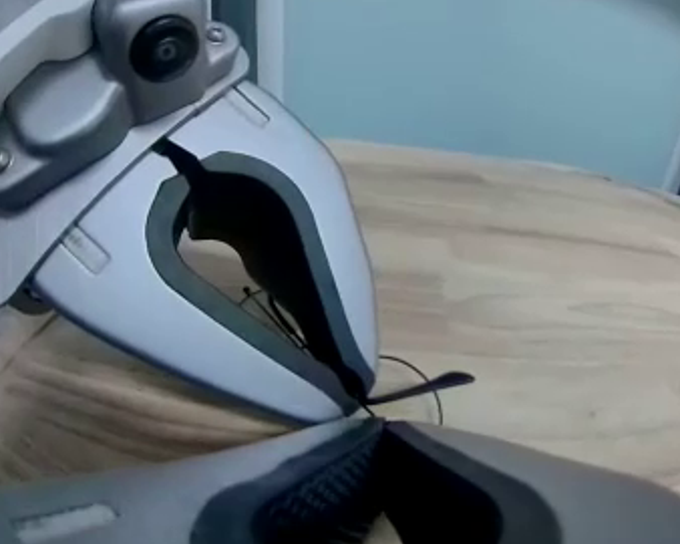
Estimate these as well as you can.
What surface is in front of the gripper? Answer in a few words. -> A light wooden tabletop
Tell me the distance between the camera and the spot at (465,238). Answer in cm. Format: JSON -> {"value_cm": 26.1}
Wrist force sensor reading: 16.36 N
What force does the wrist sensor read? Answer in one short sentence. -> The wrist force sensor reads 16.36 N.
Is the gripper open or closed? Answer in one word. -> Closed
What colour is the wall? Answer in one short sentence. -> The wall is light blue.
